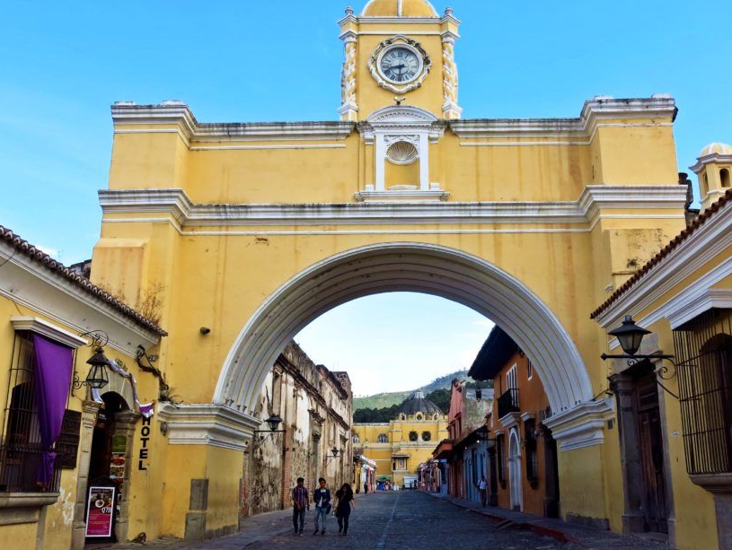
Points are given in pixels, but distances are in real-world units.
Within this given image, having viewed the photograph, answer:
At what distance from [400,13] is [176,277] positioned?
282 inches

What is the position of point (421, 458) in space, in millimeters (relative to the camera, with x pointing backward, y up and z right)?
(-79227, -18468, 5598)

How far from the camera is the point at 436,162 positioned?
14990mm

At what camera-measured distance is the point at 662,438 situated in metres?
10.3

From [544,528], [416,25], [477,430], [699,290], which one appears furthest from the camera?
[477,430]

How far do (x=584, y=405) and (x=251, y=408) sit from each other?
648 cm

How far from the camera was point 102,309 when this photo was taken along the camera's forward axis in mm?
10949

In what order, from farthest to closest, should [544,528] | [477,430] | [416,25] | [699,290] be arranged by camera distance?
1. [477,430]
2. [416,25]
3. [544,528]
4. [699,290]

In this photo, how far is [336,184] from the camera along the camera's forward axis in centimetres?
1508

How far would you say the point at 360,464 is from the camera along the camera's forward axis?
187 feet

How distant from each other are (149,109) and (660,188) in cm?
945

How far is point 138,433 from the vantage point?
1286 centimetres

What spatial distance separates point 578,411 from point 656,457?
2.42m

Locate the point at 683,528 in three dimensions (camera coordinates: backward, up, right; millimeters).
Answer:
(-9272, -2993, 3749)

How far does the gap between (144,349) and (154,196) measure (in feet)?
9.41

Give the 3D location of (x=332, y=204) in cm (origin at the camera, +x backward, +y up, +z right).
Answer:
(-1462, 132, -61)

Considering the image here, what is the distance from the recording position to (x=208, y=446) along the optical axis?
44.9 ft

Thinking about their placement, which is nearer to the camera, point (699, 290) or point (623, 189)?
point (699, 290)

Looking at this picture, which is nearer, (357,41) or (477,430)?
(357,41)

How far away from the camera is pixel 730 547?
7.97 m

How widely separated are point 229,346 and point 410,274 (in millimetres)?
4031

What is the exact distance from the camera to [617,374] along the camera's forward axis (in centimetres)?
1214
